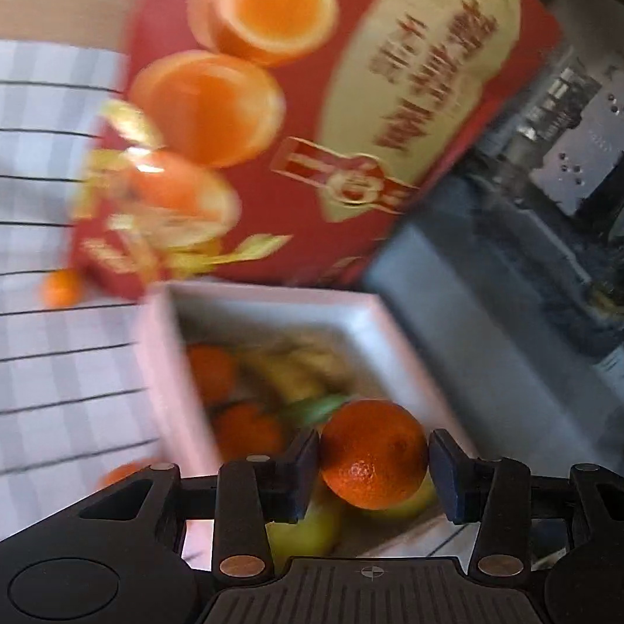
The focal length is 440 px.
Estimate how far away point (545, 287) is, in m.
0.460
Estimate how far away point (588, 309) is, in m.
0.338
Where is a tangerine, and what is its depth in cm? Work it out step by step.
Position in the image: (374, 447)
Opposite edges: (374, 400), (374, 509)
Span in pixels = 509 - 400 = 109 px
Physical span ≈ 3.8 cm
Distance from the camera = focal length * physical span / span in pixels = 440 * 3.8 / 109 = 15.3 cm
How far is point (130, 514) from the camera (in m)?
0.075
